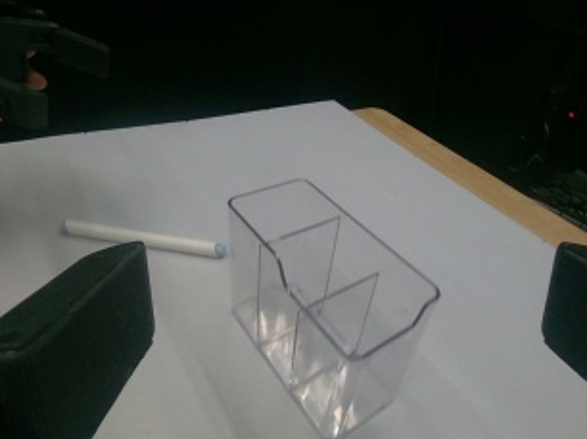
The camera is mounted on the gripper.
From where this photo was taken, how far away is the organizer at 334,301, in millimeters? roughly 251 millimeters
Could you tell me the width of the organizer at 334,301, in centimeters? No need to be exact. roughly 15 centimeters
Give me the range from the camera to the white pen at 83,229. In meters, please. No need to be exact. roughly 0.37 meters
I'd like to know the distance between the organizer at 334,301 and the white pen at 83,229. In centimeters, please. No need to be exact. roughly 25 centimeters
